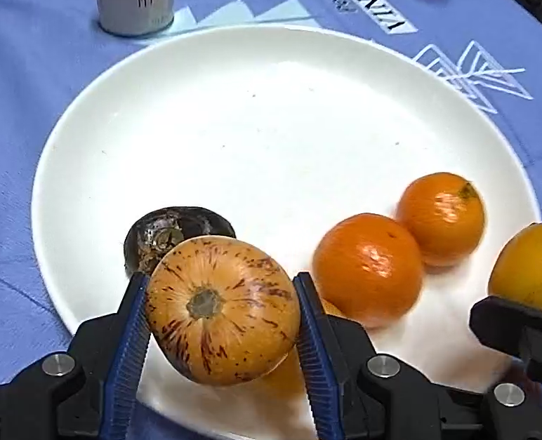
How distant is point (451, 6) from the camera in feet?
1.355

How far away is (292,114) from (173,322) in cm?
19.3

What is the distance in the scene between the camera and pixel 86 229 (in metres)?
0.189

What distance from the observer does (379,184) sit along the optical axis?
242mm

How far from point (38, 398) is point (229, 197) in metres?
0.168

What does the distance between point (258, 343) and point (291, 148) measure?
16.9cm

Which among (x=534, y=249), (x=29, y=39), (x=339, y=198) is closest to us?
(x=534, y=249)

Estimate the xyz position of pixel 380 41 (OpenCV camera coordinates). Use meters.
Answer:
(0.100, -0.154, 0.347)

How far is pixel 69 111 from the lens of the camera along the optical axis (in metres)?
0.202

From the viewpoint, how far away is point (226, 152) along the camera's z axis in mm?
242

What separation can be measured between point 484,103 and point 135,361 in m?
0.324

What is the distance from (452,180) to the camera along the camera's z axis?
0.192 metres

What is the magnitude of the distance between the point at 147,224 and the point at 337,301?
3.35 inches

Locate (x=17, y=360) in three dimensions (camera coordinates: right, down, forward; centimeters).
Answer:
(-11.2, 6.7, 16.3)

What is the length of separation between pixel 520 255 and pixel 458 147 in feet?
0.470

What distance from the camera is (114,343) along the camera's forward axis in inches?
3.37

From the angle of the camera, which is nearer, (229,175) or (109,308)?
(109,308)

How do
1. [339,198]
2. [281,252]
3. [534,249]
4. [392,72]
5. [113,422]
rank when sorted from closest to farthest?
1. [113,422]
2. [534,249]
3. [281,252]
4. [339,198]
5. [392,72]

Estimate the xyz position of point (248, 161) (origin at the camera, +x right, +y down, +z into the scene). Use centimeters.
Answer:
(-1.3, -3.3, 24.1)

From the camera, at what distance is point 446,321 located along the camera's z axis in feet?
0.633

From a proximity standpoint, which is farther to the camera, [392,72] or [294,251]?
[392,72]

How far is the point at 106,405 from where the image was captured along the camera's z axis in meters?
0.070
